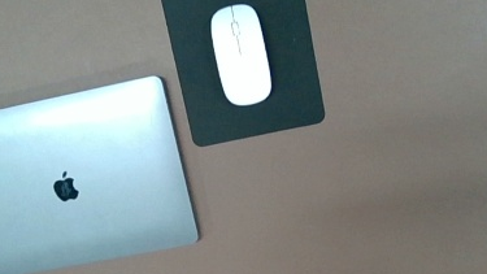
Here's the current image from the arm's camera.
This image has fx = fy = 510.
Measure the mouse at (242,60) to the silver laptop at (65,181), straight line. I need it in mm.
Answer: It's about 266 mm.
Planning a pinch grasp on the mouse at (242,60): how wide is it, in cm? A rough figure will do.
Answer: My estimate is 6 cm.
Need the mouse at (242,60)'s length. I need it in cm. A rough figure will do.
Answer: About 11 cm.
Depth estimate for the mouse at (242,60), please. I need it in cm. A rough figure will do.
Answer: It's roughly 58 cm from the lens.
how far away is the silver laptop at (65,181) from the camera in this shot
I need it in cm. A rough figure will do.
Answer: I'd estimate 63 cm.
